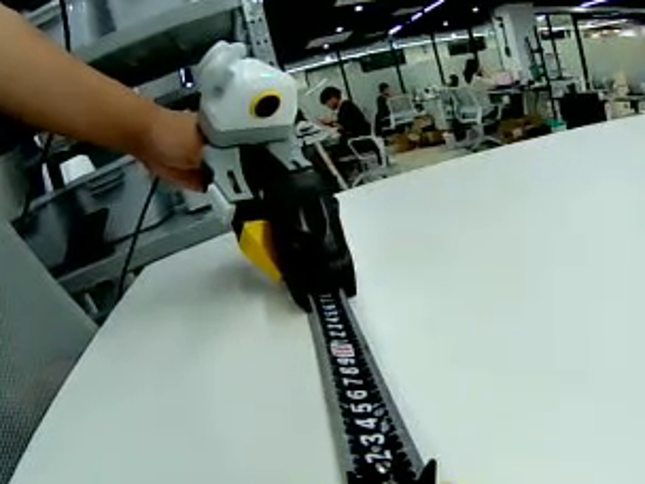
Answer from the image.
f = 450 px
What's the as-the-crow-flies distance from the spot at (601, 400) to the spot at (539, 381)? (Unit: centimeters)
Roughly 2.8 cm.
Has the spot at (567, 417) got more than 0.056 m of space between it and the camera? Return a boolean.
true
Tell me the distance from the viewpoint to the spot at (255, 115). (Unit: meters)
Estimated at 0.351 m.
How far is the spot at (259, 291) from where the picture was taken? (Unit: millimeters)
Roughly 357 mm.
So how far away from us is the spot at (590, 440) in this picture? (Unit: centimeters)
Looks like 11.4 cm.
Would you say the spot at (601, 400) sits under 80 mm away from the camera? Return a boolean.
false
